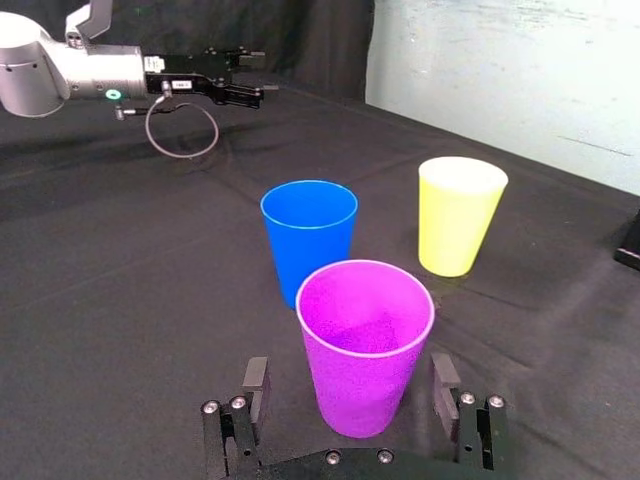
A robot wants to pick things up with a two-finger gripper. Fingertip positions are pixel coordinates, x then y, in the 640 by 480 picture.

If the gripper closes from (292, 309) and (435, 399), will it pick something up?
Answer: Yes

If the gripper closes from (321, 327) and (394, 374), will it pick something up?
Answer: No

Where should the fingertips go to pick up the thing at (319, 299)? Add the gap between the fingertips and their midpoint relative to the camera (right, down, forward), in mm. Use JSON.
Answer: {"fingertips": [[277, 334], [447, 353]], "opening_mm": 86, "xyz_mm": [18, 49, 199]}

